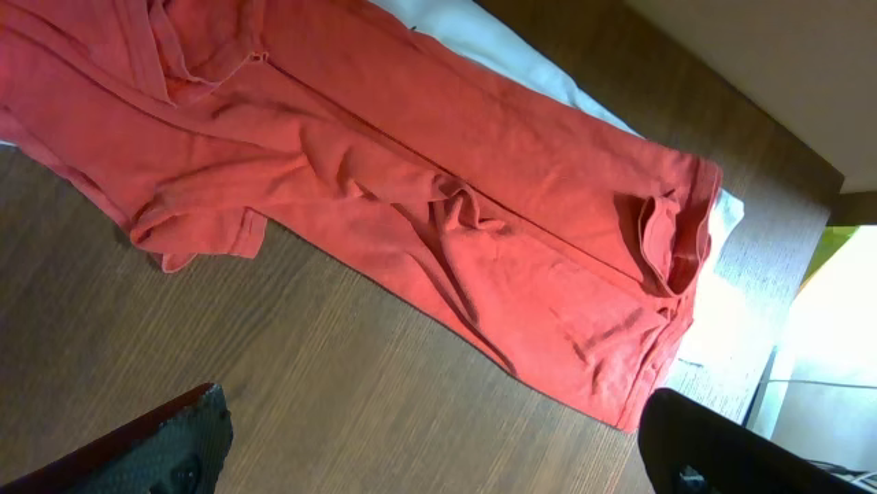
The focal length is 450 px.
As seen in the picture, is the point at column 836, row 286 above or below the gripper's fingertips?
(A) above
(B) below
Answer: (A) above
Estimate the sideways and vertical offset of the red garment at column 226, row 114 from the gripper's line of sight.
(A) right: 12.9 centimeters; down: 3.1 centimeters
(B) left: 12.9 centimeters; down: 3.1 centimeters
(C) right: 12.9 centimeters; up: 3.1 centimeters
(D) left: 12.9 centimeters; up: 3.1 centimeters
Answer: (D) left: 12.9 centimeters; up: 3.1 centimeters
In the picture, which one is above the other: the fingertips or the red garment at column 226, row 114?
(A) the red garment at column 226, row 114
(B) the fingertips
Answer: (A) the red garment at column 226, row 114
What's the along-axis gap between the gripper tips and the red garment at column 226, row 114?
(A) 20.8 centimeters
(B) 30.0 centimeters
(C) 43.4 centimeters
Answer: (A) 20.8 centimeters
